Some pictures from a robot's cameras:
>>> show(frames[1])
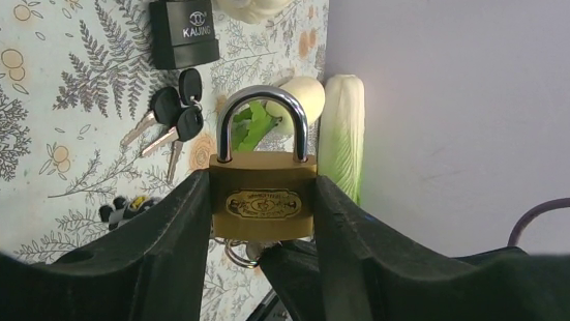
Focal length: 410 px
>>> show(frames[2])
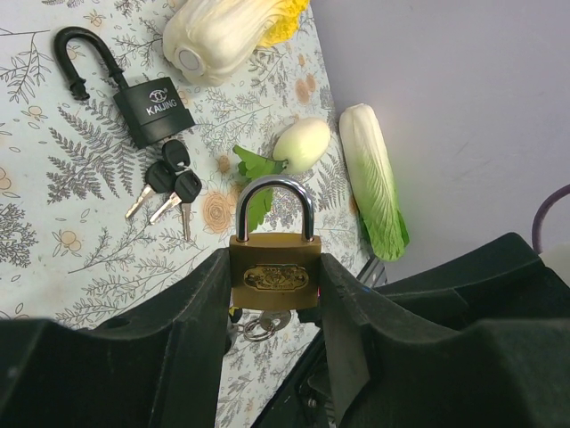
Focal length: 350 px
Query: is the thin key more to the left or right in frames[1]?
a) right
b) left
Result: b
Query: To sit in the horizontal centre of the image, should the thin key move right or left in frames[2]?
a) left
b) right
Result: b
